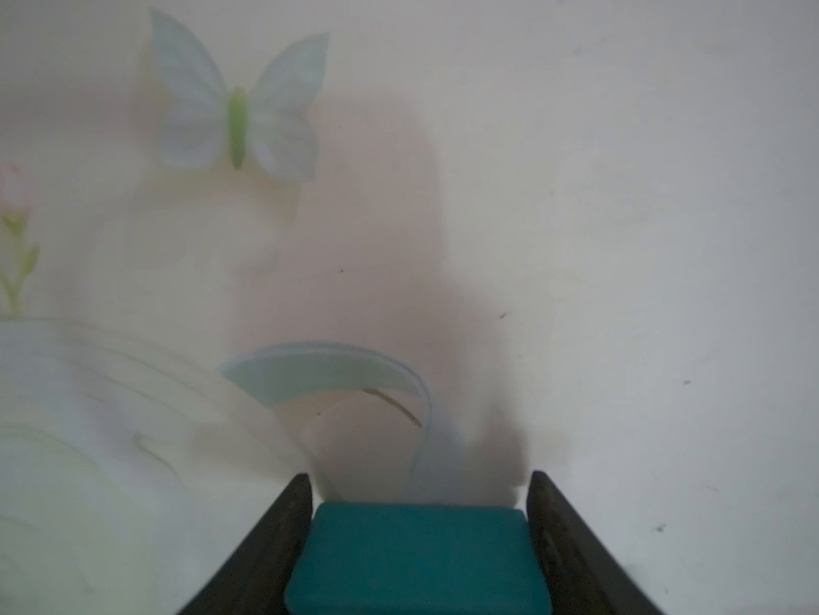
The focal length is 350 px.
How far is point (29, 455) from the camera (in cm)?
10.2
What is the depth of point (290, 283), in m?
0.092
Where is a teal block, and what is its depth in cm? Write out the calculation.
Location: (390, 561)
Edges: (298, 560), (535, 560)
Span in pixels = 535 − 298 = 237 px
True span ≈ 5.5 cm
Distance = focal length × true span ÷ span in pixels = 350 × 5.5 ÷ 237 = 8.1 cm
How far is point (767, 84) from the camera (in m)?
0.082
